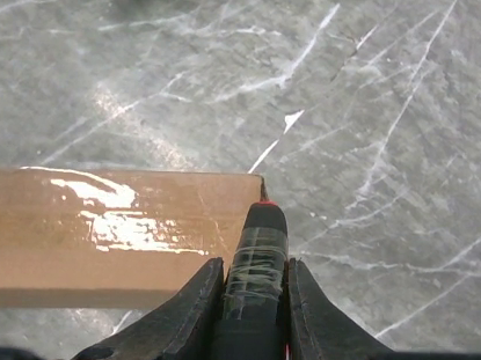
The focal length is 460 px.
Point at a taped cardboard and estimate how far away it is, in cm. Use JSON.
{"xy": [39, 237], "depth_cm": 22.7}
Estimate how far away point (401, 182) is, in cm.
42.9
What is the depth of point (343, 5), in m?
0.44
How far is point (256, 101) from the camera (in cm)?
42.6
